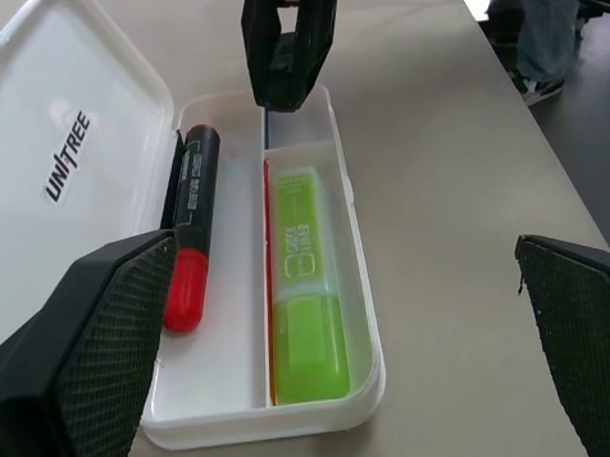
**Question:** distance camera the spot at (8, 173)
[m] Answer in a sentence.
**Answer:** In this image, the depth of the spot at (8, 173) is roughly 0.172 m.

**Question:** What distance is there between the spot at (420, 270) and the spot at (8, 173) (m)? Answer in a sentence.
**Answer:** From the spot at (420, 270) to the spot at (8, 173) it is 0.163 m.

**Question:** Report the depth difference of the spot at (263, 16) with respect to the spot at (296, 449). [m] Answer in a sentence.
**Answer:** The depth gap between the spot at (296, 449) and the farther spot at (263, 16) is 0.061 m.

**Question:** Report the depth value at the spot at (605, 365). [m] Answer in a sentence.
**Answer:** The camera is separated from the spot at (605, 365) by 0.073 m.

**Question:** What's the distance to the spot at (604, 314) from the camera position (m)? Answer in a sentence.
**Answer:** Measured from the camera, the spot at (604, 314) is 0.073 m away.

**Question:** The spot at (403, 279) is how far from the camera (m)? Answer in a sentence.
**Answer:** The camera depth at the spot at (403, 279) is 0.219 m.

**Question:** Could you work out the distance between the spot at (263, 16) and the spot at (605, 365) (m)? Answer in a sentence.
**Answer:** Measured point to point, the spot at (263, 16) and the spot at (605, 365) are 0.212 m apart.

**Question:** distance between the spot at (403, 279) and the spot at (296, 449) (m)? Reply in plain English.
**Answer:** Straight-line distance, the spot at (403, 279) to the spot at (296, 449): 0.083 m.

